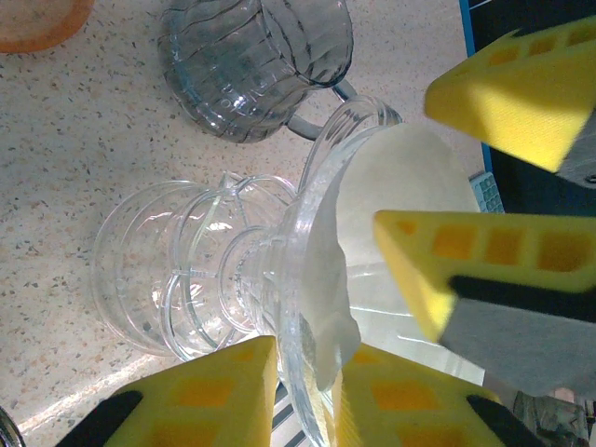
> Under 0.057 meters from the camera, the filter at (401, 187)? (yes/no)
No.
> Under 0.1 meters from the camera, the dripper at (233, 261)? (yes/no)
No.
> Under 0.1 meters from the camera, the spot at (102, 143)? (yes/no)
No.
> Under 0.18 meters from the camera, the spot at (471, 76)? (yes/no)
Yes.
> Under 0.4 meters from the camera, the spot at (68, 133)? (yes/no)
Yes.
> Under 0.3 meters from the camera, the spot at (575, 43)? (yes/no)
Yes.
